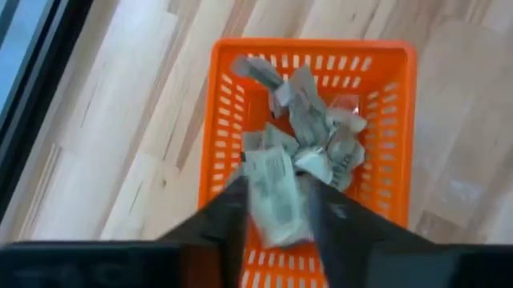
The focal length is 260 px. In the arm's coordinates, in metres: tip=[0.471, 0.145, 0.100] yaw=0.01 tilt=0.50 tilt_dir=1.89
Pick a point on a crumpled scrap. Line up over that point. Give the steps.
Crumpled scrap: at (273, 196)
Going straight down, the gripper lands at: (289, 187)
Error right in the image: about -0.010 m
Error up in the image: about -0.006 m
Image right, in the arm's axes = (cos(yaw), sin(yaw)) = (cos(0.01), sin(0.01)) = (1.000, 0.010)
Image up, in the arm's axes = (-sin(yaw), cos(yaw)) = (-0.010, 1.000)
Move = error right * image right + error up * image up = -0.010 * (1.000, 0.010) + (-0.006) * (-0.010, 1.000) = (-0.010, -0.006) m
Target = tip + move = (0.471, 0.145) + (-0.010, -0.006) = (0.461, 0.139) m
Length of the move = sqrt((-0.010)^2 + (-0.006)^2) = 0.012 m
Already lined up (within 0.02 m)? 0.012 < 0.02, so yes
